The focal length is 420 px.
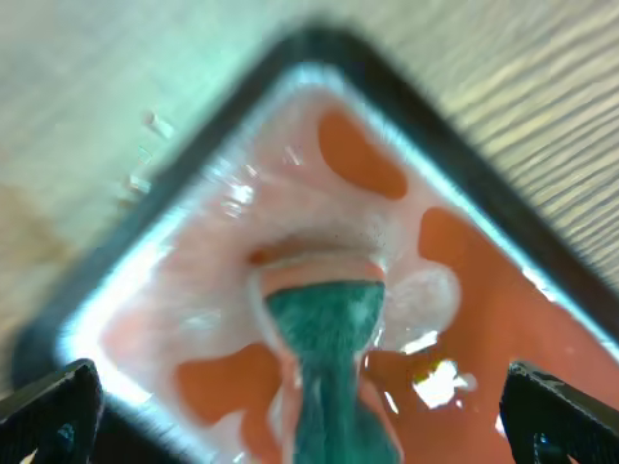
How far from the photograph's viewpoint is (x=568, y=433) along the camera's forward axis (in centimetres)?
7.6

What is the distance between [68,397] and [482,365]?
0.177 m

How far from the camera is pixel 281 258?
0.184 metres

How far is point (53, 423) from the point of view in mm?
81

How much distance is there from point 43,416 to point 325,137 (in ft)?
0.458

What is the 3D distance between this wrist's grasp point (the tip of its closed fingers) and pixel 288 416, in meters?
0.107

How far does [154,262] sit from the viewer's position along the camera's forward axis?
0.179m

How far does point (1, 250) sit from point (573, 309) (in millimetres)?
265

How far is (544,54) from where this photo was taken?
18.8 centimetres

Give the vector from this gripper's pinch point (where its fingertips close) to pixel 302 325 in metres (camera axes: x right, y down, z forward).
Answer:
(0.000, 0.002, 0.068)

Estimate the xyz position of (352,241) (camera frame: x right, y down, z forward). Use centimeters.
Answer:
(1.9, 0.4, 18.6)

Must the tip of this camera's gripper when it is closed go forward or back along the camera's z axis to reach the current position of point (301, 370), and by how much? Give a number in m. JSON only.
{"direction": "forward", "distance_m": 0.073}

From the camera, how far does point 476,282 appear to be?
19.5 cm

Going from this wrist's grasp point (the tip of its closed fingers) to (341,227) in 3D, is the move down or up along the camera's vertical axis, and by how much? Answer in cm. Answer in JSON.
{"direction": "up", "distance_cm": 3.6}

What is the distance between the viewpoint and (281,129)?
0.179 m

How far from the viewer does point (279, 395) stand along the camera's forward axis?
0.191 m

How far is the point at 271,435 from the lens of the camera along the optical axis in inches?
7.62

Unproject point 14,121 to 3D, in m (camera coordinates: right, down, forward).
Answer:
(-0.126, -0.047, 0.174)

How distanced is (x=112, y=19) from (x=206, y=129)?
5.9 centimetres

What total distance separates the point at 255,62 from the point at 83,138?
0.081m

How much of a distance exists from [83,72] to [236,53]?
6.6 cm

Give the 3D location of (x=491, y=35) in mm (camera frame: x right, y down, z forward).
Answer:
(80, -87, 185)
